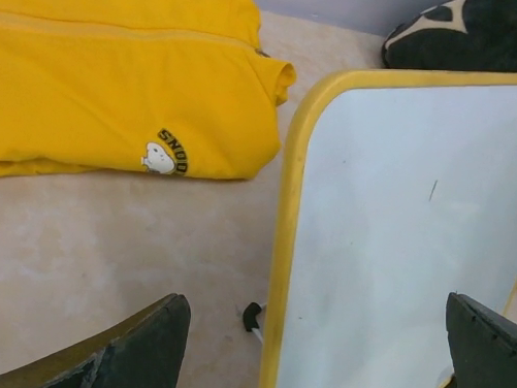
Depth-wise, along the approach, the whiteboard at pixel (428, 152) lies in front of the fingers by 85 millimeters.
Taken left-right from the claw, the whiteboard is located 52 millimeters right.
